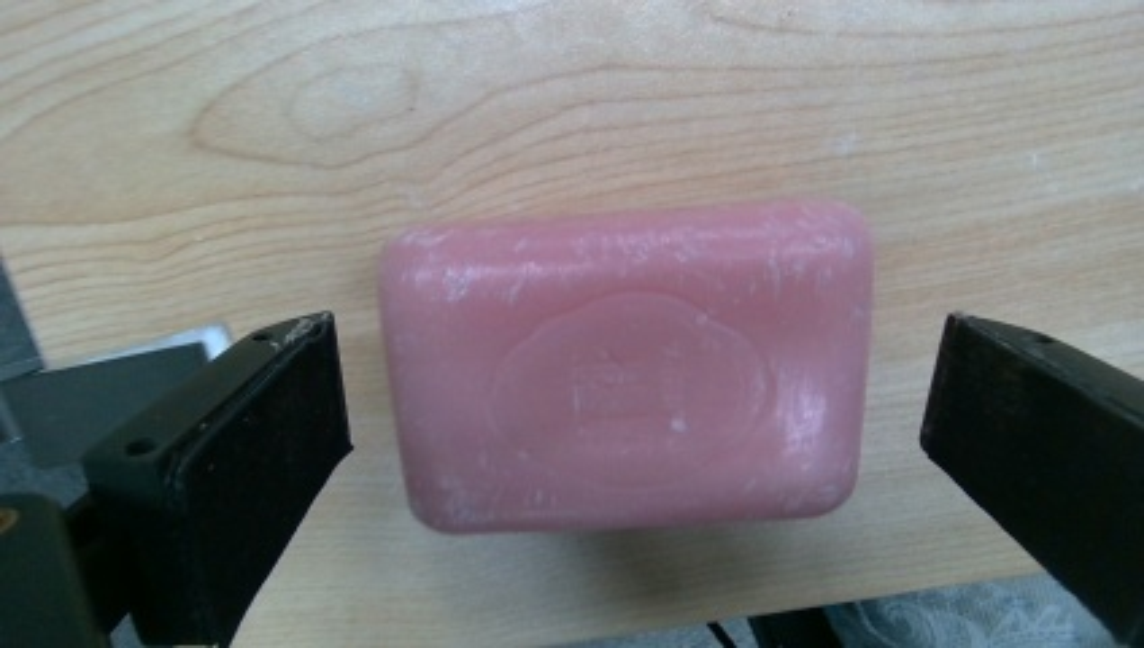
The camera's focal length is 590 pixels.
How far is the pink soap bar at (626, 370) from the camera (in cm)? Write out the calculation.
Physical span ~ 7.4 cm
Opposite edges: (391, 386), (868, 354)
Span in pixels = sqrt((868 - 391)**2 + (386 - 354)**2) = 478 px
Depth = focal length * physical span / span in pixels = 590 * 7.4 / 478 = 9.1 cm
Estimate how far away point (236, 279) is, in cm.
11.6
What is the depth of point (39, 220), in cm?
11.5
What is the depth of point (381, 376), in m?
0.121
